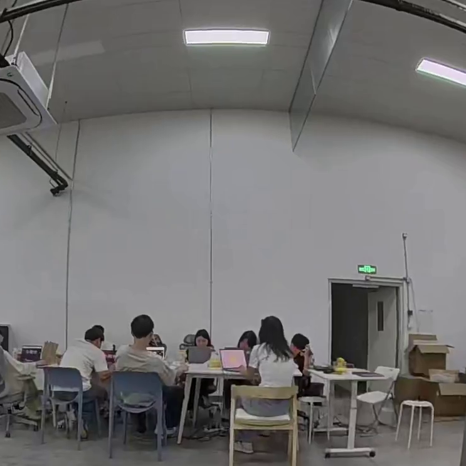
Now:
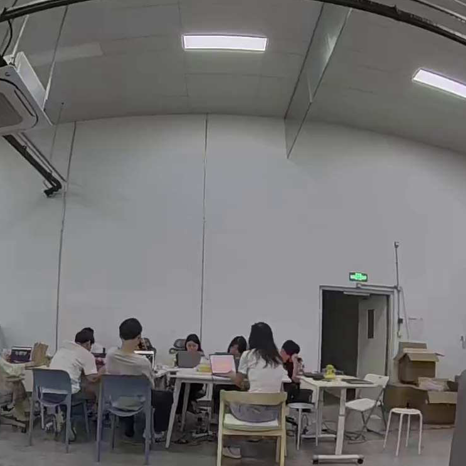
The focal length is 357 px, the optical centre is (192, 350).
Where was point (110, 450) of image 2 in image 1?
[122, 447]
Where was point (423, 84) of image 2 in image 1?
[426, 75]
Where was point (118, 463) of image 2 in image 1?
[130, 460]
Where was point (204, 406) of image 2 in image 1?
[216, 401]
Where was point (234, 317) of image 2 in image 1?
[244, 311]
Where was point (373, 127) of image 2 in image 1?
[378, 118]
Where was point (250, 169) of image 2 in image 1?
[256, 163]
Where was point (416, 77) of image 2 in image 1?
[420, 67]
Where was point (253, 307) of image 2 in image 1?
[262, 302]
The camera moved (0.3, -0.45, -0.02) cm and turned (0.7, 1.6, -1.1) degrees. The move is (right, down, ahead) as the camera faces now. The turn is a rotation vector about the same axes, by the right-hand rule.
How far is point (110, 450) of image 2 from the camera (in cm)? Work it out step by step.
Same point in image 1: (122, 447)
Lens distortion: small
Without the rotation = (122, 447) rotated by (-0.7, -1.6, 1.1) degrees = (109, 451)
Parallax in x = 109 - 110 = -1 px, too small to triangulate
Depth ~ 342.4 cm
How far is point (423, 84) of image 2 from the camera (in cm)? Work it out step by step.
Same point in image 1: (426, 75)
Lens distortion: too large to triangulate
Depth ~ 413.4 cm
